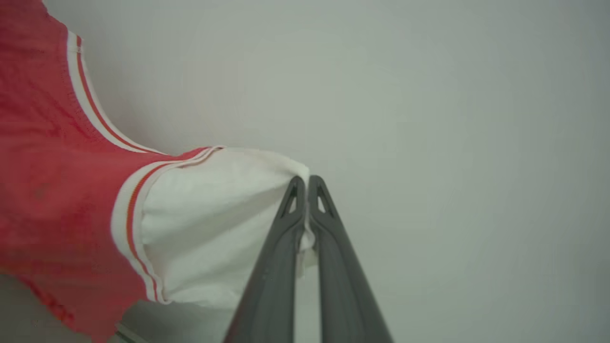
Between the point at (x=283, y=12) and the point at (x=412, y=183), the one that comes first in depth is the point at (x=283, y=12).
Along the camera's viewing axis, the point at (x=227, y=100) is two hundred sixty-seven millimetres out.
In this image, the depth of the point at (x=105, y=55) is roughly two hundred sixty-one millimetres.
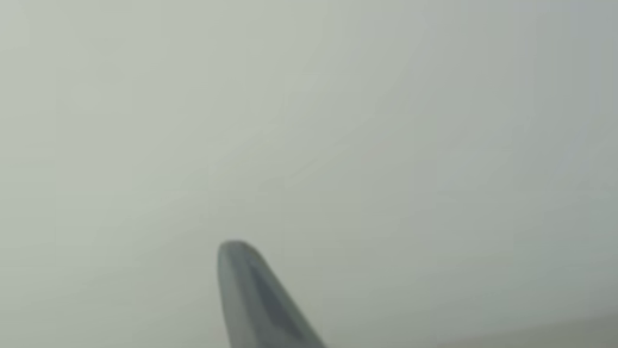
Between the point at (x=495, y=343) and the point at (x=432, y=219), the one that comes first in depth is the point at (x=495, y=343).
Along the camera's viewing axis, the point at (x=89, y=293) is five hundred sixty-five millimetres out.
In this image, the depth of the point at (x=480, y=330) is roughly seven hundred twenty-three millimetres.
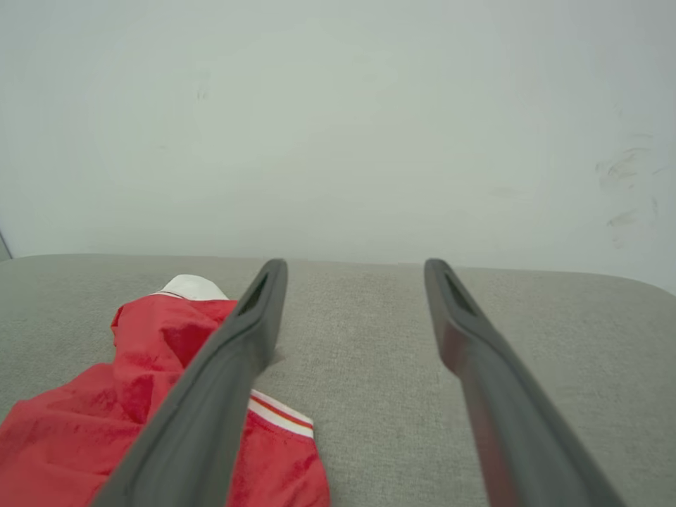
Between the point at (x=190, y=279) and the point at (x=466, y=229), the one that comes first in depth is the point at (x=190, y=279).
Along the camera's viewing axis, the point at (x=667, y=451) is two hundred sixteen millimetres out.
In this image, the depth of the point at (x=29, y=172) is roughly seven hundred eighty-two millimetres.
